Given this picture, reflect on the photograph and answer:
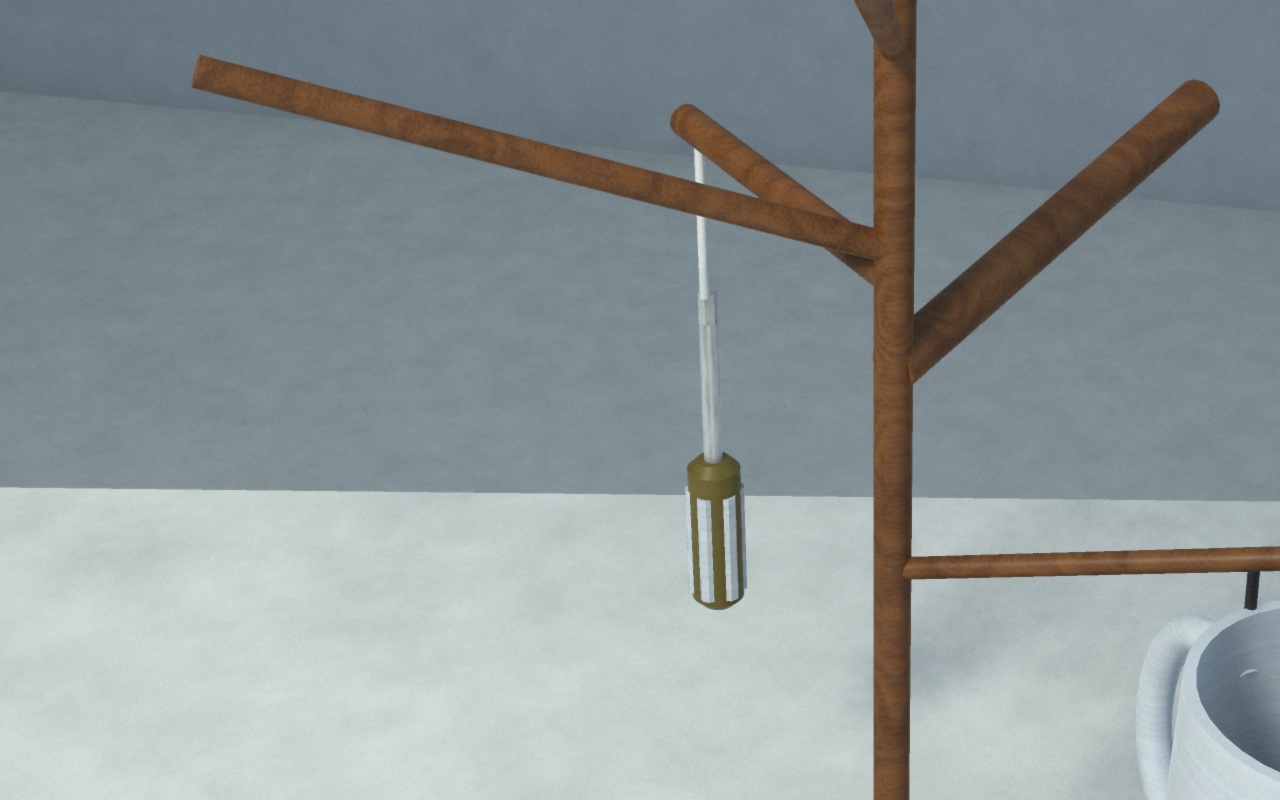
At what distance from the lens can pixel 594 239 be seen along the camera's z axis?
10.608 ft

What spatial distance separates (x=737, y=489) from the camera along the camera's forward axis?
693 millimetres

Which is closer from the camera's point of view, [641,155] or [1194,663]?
[1194,663]

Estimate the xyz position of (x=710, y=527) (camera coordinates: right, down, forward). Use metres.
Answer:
(0.022, 0.039, 0.695)

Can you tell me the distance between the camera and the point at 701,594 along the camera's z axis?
2.324 feet

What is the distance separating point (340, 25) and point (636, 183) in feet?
10.375

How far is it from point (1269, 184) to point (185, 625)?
8.402 ft

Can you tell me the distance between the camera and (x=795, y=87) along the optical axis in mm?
3384

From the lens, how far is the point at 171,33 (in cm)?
374.0

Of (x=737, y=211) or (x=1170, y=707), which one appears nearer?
(x=737, y=211)

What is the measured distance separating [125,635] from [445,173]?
2.631 metres

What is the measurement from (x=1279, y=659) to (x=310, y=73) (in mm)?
3239

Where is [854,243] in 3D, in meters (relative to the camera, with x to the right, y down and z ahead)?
(0.053, -0.038, 0.556)

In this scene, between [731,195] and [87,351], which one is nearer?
[731,195]

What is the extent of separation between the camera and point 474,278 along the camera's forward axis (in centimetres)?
313.4

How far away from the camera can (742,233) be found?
322.7 cm

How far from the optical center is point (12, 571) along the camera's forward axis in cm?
93.9
